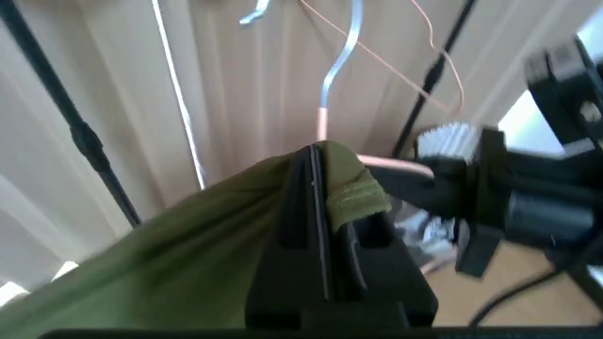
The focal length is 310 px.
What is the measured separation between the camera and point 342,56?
83.1 centimetres

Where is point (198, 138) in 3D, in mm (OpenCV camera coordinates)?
(-277, -86, 826)

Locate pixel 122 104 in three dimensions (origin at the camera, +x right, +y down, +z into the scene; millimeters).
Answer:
(-425, -157, 726)

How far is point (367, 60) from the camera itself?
0.899m

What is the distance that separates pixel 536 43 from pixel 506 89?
0.210m

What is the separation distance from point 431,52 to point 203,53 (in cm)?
69.3

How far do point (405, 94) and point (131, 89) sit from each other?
33.19 inches

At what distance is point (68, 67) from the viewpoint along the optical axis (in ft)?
1.955

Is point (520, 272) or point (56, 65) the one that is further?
point (520, 272)

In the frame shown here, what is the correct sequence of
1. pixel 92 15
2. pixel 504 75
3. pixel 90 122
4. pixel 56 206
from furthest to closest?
pixel 504 75 → pixel 56 206 → pixel 90 122 → pixel 92 15

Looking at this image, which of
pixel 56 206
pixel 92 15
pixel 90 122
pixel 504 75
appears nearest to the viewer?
pixel 92 15

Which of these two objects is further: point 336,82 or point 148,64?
point 336,82

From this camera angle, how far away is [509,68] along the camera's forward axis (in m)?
1.177

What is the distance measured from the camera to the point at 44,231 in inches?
35.35

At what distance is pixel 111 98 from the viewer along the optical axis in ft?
2.309

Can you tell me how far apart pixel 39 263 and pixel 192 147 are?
68.4cm

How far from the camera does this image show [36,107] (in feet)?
2.180

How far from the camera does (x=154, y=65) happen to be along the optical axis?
0.649 meters

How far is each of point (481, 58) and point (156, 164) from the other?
1.141 m

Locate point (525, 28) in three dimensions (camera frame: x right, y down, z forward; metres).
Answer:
(0.764, -0.486, 1.044)

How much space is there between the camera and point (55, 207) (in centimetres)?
85.5

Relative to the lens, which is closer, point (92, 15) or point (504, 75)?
point (92, 15)

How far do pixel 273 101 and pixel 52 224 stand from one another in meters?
0.737
